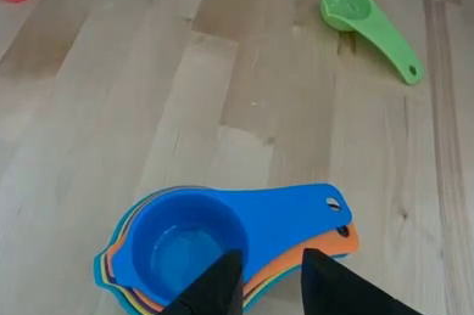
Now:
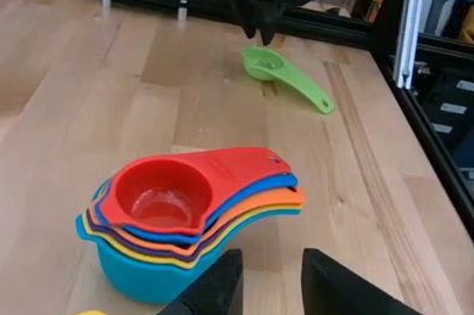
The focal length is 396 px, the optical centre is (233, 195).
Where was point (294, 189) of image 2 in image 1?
[346, 230]
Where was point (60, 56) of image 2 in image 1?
out of view
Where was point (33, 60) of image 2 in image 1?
out of view
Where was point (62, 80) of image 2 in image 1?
[104, 27]
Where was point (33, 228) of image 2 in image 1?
[62, 229]
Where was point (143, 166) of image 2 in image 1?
[168, 202]
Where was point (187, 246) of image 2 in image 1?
out of view
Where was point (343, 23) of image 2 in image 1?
out of view
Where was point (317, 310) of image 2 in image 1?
on the gripper
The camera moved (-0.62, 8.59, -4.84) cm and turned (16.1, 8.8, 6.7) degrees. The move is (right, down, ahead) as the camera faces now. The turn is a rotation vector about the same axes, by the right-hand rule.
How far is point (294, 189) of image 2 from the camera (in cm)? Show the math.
In image 1: (346, 230)
Lens distortion: small
Without the rotation = (346, 230) rotated by (-16.1, -8.8, -6.7) degrees = (297, 334)
Disparity in y = 334 - 189 = 145 px
Pixels from centre = 334 - 195 = 139 px
Depth = (focal length · move down - pixels from centre · move ahead) / disparity = (396 · 8.59 - 139 · (-4.84)) / 145 = (3401.64 - (-672.76)) / 145 = 4074.4 / 145 = 28.1 cm
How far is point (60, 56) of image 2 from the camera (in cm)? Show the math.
In image 1: out of view, so can't triangulate
Estimated depth ≈ 44.2 cm
